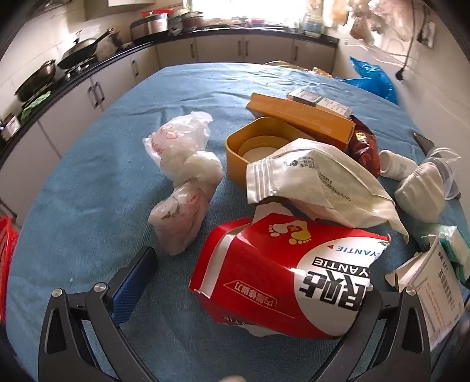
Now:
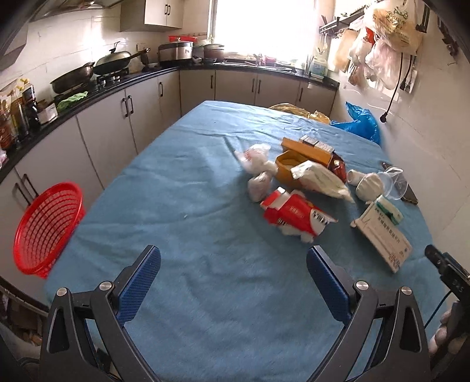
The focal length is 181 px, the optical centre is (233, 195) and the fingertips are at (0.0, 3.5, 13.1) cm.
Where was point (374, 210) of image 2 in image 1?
[436, 257]
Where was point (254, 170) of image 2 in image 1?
[175, 174]
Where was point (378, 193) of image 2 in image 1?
[440, 209]
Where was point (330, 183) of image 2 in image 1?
[356, 192]
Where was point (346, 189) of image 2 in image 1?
[388, 197]
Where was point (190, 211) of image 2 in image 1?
[76, 272]
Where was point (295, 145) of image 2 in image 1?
[277, 106]
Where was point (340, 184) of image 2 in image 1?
[377, 189]
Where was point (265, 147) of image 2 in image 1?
[199, 119]
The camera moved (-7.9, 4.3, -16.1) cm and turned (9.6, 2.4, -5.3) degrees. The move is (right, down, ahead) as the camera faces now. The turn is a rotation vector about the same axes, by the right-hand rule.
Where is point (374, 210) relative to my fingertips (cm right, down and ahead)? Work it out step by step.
Match in image 1: (436, 257)
Lens distortion: too large to triangulate
Estimated depth ≈ 21.3 cm
Right of the camera ≈ 21.3 cm
Down from the camera ≈ 2.3 cm
From the fingertips = (right, down, depth) - fingertips = (21.3, 2.3, 21.3) - (0.0, 3.5, 13.1) = (21.3, -1.2, 8.2) cm
Would the fingertips close on that exact spot? no
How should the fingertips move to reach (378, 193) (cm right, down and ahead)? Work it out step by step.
Match in image 1: (440, 209)
Lens distortion: too large to triangulate
Estimated depth ≈ 23.4 cm
Right of the camera ≈ 24.4 cm
Down from the camera ≈ -0.3 cm
From the fingertips = (right, down, depth) - fingertips = (24.4, -0.3, 23.4) - (0.0, 3.5, 13.1) = (24.4, -3.8, 10.3) cm
Would the fingertips close on that exact spot? no
